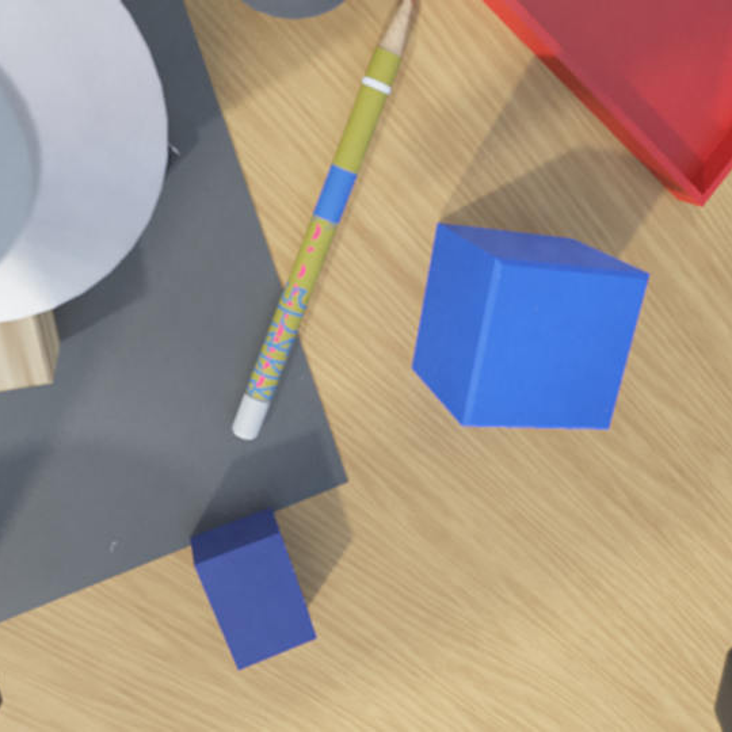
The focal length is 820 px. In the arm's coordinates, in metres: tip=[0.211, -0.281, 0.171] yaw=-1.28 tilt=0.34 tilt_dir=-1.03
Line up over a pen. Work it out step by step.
Pen: pixel (323, 224)
Where the gripper would land: (238, 352)
Offset right in the image ≈ 0.026 m
Offset up in the image ≈ 0.039 m
Image right, in the arm's axes = (cos(yaw), sin(yaw)) = (cos(-1.28), sin(-1.28)) = (0.287, -0.958)
Image up, in the arm's axes = (-sin(yaw), cos(yaw)) = (0.958, 0.287)
Move = offset right · image right + offset up · image up = 0.026 · (0.287, -0.958) + 0.039 · (0.958, 0.287) = (0.045, -0.014) m
Goal = tip + move = (0.211, -0.281) + (0.045, -0.014) = (0.256, -0.295) m
Distance to move = √(0.045² + (-0.014)²) = 0.047 m
Lined up already (within 0.02 m)? 0.047 ≥ 0.02, so no
